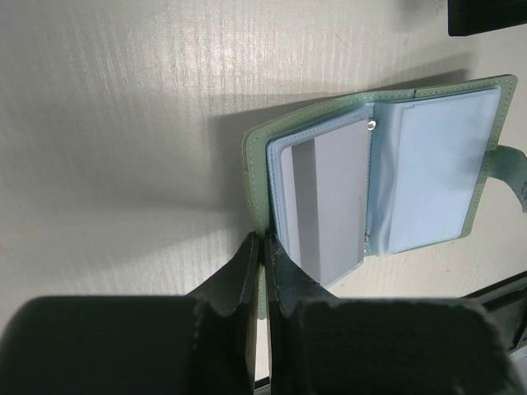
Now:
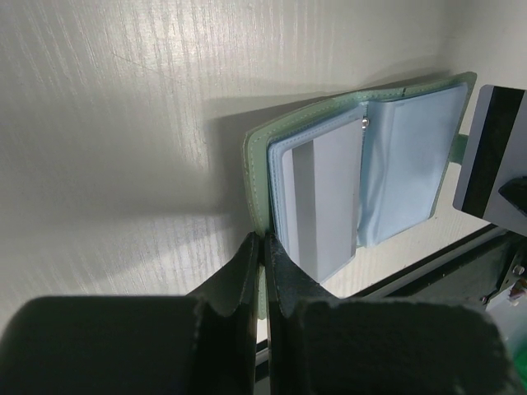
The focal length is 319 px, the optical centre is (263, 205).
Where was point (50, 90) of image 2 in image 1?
[114, 153]
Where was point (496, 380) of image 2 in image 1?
on the gripper
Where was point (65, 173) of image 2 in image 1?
[116, 217]
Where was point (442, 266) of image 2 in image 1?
hidden
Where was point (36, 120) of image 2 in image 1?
[100, 175]
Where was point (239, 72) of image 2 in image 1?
hidden
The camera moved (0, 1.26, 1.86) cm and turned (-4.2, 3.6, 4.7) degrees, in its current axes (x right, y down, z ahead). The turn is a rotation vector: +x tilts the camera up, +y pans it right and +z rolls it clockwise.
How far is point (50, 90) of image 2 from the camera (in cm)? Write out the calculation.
Same point in image 1: (114, 153)
Lens distortion: small
Corrected for the turn = (114, 153) rotated by (4.2, -3.6, -4.7) degrees = (82, 140)
Parallax in y = 140 − 90 = 50 px
Pixels from centre = 140 − 205 = -65 px
Depth = (focal length × move down − pixels from centre × move ahead) ÷ parallax = (319 × 1.26 − (-65) × 1.86) ÷ 50 = (401.94 − (-120.9)) ÷ 50 = 522.84 ÷ 50 = 10.5 cm
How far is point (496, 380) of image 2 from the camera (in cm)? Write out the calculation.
Same point in image 1: it moves with the camera, so can't triangulate
Depth ≈ 2.7 cm
